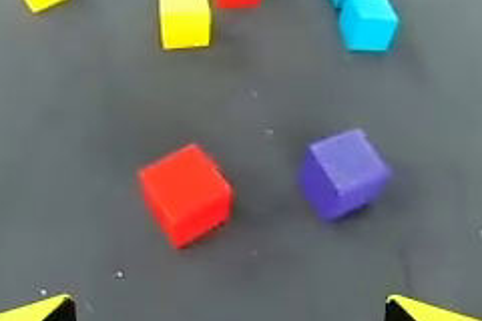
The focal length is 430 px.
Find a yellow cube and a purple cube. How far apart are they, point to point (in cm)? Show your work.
Yellow cube: pixel (181, 3), depth ≈ 24.8 cm
Purple cube: pixel (342, 173), depth ≈ 18.7 cm
Gap across the image ≈ 13.1 cm
Depth gap = 24.8 - 18.7 = 6.1 cm
Distance = √(gap across the image² + depth gap²) = √(13.1² + 6.1²) = 14.5 cm
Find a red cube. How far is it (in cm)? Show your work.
Location: (185, 189)
Edge pixels: (165, 157), (209, 229)
Apparent span = √((209 - 165)² + (229 - 157)²) = 84 px
Real span ≈ 3.7 cm
Distance from the camera = focal length · real span / apparent span = 430 · 3.7 / 84 = 18.9 cm
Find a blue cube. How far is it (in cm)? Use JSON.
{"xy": [368, 19], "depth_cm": 26.1}
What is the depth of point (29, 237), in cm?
18.8
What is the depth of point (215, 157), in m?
0.223
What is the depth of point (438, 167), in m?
0.230
